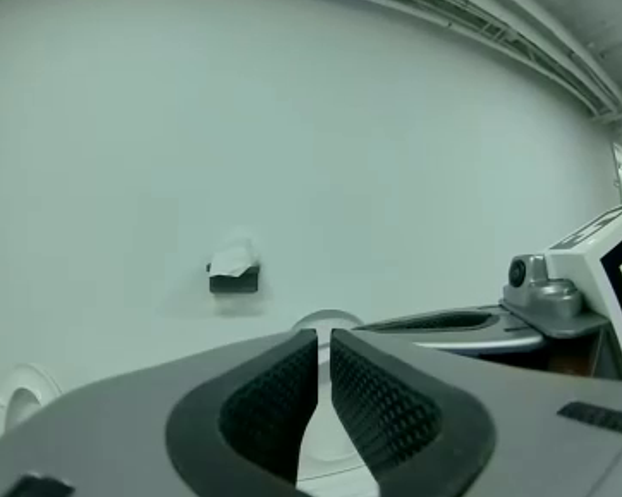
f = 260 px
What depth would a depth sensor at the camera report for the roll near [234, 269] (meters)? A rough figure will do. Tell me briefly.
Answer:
The distance between the lens and the roll near [234, 269] is 0.82 m.
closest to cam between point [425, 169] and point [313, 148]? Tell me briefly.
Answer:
For point [425, 169] versus point [313, 148], closer to the camera is point [313, 148].
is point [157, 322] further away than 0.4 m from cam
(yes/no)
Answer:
Yes
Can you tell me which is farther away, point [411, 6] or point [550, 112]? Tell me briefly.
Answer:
As for point [411, 6] and point [550, 112], the farther away is point [550, 112].
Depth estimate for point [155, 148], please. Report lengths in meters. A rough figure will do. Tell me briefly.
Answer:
Relative to the camera, point [155, 148] sits at a depth of 0.83 m.
